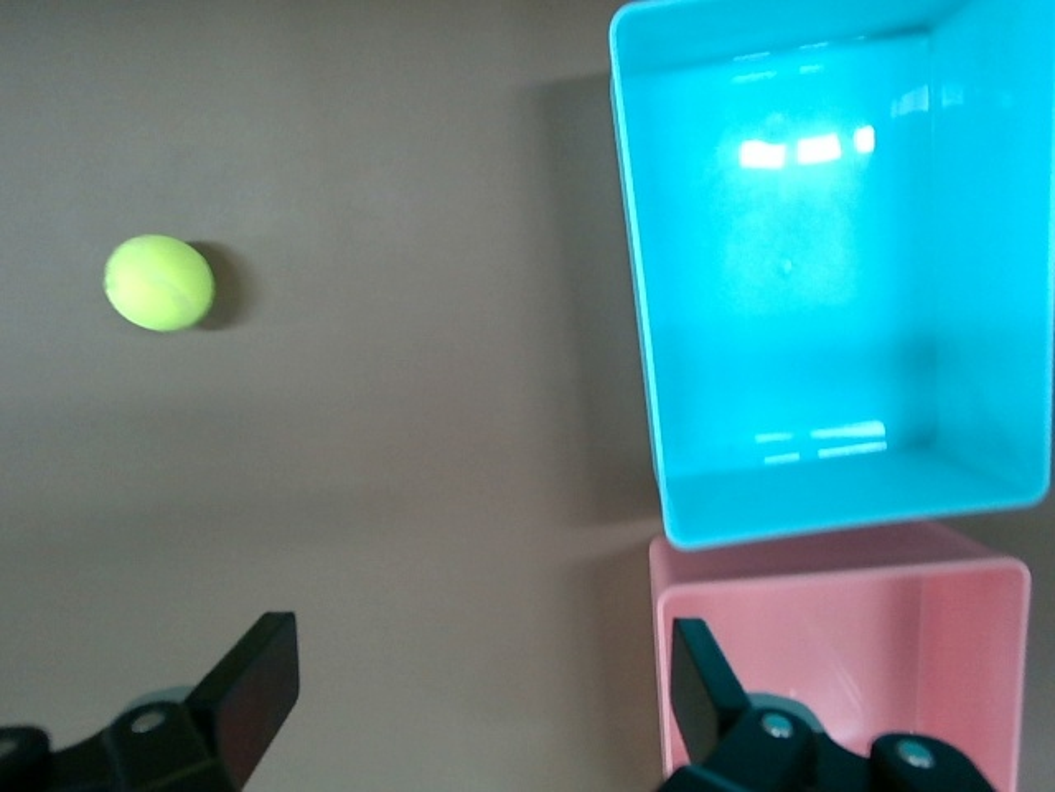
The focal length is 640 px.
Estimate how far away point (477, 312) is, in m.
0.48
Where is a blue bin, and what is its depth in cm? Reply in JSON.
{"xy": [836, 164], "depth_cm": 45.5}
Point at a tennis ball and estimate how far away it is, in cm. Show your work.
Location: (159, 281)
Edges: (159, 236), (159, 330)
Size in the image = 330 - 236 = 94 px
Real size ≈ 6.6 cm
Distance from the camera = focal length · real size / size in the image = 640 · 6.6 / 94 = 44.9 cm
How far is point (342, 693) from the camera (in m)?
0.55
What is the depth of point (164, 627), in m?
0.55
